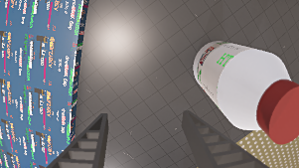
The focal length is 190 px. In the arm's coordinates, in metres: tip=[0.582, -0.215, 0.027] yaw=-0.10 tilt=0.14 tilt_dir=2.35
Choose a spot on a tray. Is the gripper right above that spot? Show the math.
Tray: pixel (18, 64)
Going straight down, the gripper lands at: (146, 83)
Offset right in the picture ≈ -0.141 m
Offset up in the picture ≈ 0.021 m
Picture right, in the arm's axes = (cos(yaw), sin(yaw)) = (cos(-0.10), sin(-0.10)) = (0.995, -0.100)
Picture up, in the arm's axes = (-sin(yaw), cos(yaw)) = (0.100, 0.995)
Move = offset right × picture right + offset up × picture up = -0.141 × (0.995, -0.100) + 0.021 × (0.100, 0.995) = (-0.138, 0.035) m
Target = tip + move = (0.582, -0.215) + (-0.138, 0.035) = (0.444, -0.180) m
Distance to move = √((-0.138)² + 0.035²) = 0.142 m
Lined up (within 0.02 m)? 0.142 ≥ 0.02, so no
